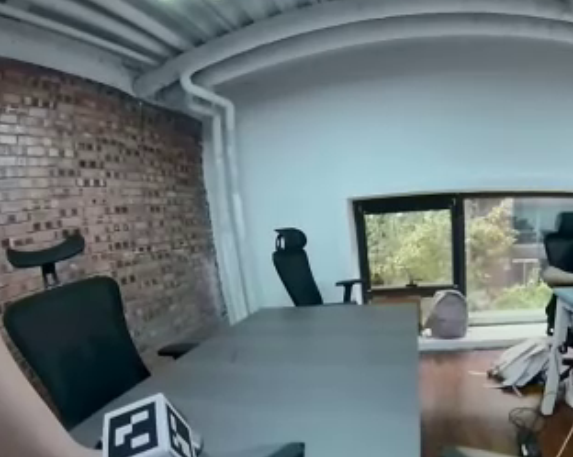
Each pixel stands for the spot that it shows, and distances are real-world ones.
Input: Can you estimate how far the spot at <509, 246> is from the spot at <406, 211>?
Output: ~94.8 cm
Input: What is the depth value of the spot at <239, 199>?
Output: It's roughly 240.3 cm from the lens.
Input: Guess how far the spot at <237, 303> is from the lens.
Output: 242.8 cm or so.
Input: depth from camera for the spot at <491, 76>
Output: Somewhere near 178.2 cm.
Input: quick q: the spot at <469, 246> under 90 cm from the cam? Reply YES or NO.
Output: NO
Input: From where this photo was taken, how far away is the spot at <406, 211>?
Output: Roughly 220.7 cm from the viewpoint.
